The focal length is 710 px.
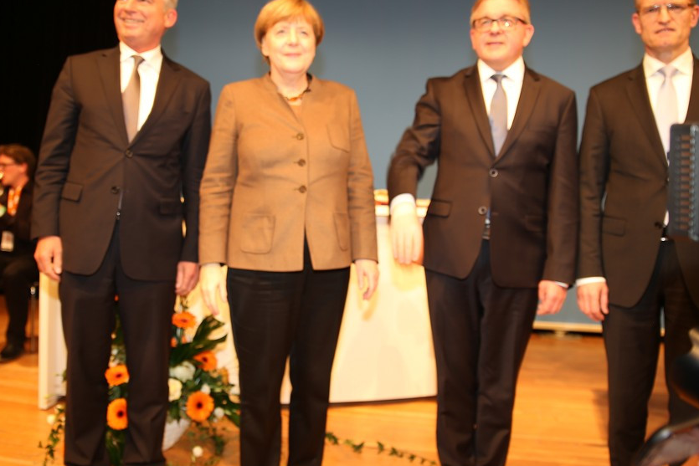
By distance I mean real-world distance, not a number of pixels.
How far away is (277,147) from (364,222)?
0.40 meters

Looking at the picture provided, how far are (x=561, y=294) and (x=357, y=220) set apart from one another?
69 cm

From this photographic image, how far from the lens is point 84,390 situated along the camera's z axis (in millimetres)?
2385

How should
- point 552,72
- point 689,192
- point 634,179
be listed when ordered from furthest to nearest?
1. point 552,72
2. point 634,179
3. point 689,192

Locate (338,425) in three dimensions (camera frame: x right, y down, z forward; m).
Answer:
(-0.05, 0.91, 3.41)

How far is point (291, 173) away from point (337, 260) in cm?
31

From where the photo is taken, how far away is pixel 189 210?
245 centimetres

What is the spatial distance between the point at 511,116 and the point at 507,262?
1.54ft

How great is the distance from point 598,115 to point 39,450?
2580mm

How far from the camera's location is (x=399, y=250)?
2228 millimetres

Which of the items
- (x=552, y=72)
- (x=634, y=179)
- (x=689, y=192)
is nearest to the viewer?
(x=689, y=192)

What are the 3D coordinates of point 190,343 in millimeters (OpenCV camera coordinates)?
(-678, 471, 3023)

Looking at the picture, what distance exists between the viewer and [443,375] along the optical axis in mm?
2358

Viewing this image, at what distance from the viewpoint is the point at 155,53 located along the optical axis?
2.43m

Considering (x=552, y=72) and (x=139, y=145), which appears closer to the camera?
(x=139, y=145)

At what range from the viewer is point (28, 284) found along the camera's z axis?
470cm

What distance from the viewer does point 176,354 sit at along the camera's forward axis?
2985 mm

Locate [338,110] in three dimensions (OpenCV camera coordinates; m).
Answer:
(-0.04, -0.41, 2.35)

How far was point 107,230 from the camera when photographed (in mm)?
2296

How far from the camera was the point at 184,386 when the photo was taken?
297 centimetres

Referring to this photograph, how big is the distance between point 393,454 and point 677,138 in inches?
88.1

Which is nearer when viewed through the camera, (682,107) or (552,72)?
(682,107)

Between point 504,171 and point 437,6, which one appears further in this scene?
point 437,6
